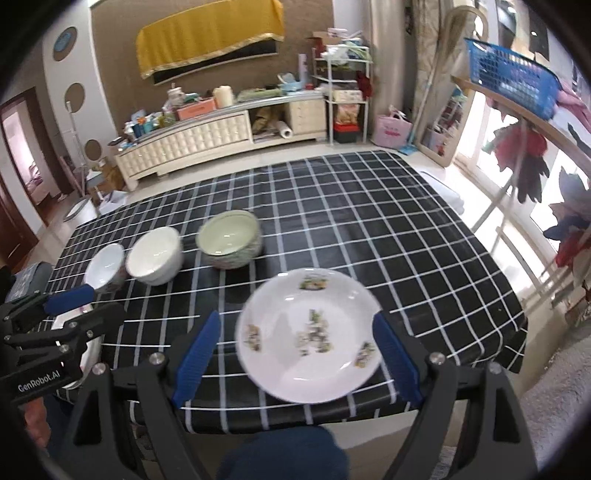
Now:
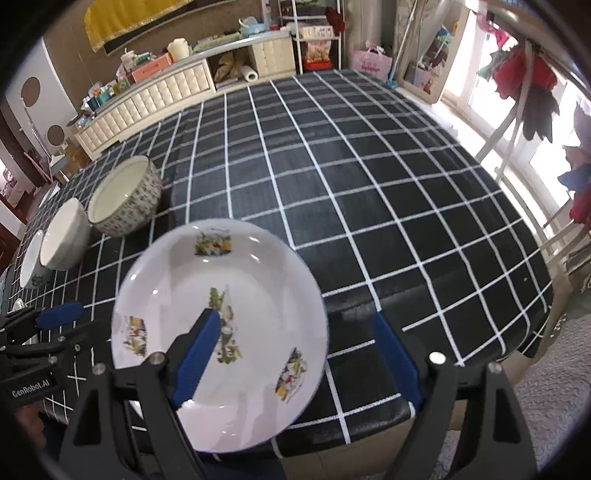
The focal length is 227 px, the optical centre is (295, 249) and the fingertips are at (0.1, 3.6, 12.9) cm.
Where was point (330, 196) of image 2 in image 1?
[377, 260]
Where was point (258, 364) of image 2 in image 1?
[343, 352]
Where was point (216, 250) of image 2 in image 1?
[314, 287]
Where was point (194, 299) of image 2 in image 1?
[298, 315]
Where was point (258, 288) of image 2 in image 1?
[341, 311]
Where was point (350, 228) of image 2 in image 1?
[390, 279]
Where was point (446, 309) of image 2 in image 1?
[444, 325]
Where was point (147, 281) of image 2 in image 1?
[264, 303]
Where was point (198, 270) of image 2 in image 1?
[300, 298]
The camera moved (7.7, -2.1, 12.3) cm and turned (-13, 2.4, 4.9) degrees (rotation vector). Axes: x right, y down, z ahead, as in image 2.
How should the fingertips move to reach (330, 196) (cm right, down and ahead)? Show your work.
In image 1: (377, 260)
Lens distortion: too large to triangulate
Depth: about 20.8 cm
Right of the camera: about 3.3 cm
Down from the camera: about -5.0 cm
Offset = (right, down, depth) - fingertips = (3.3, -5.0, 20.8) - (0.1, 3.6, 12.9) = (3.2, -8.6, 7.9) cm
Would the fingertips close on that exact spot? no
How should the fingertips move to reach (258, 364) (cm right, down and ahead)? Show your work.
In image 1: (343, 352)
Lens distortion: too large to triangulate
Depth: about 13.9 cm
Right of the camera: about -2.5 cm
Down from the camera: about 7.8 cm
Offset = (right, down, depth) - fingertips = (-2.5, 7.8, 13.9) - (0.1, 3.6, 12.9) = (-2.6, 4.2, 1.0) cm
Would the fingertips close on that exact spot? no
